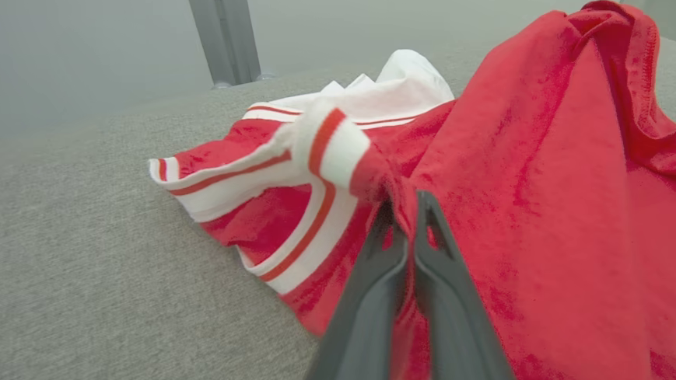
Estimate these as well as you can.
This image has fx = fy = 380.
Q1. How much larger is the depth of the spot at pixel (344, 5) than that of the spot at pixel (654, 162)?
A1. 40.9 cm

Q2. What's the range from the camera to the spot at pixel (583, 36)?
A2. 22.7 cm

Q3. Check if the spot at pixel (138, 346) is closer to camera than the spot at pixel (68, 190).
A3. Yes

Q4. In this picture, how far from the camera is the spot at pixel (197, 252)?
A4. 19.2 cm

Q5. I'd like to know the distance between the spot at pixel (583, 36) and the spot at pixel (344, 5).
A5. 46.3 cm

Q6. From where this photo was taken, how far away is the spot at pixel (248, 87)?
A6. 34.9 cm

